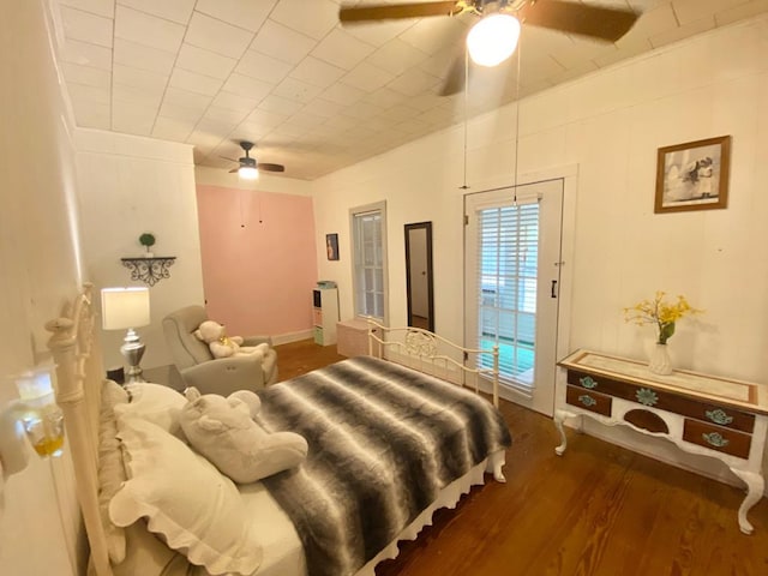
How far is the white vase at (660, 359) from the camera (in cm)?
197.3
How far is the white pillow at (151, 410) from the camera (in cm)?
145.3
